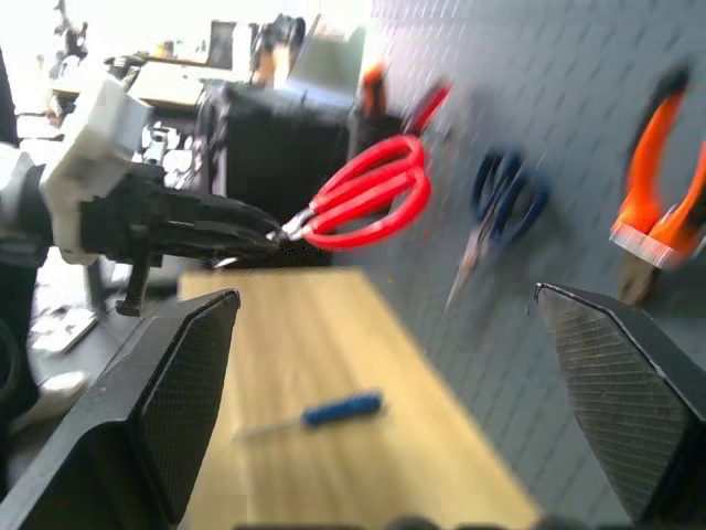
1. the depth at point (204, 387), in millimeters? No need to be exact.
82 millimeters
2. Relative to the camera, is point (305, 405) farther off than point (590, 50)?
Yes
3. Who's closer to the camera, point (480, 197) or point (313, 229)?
Point (313, 229)
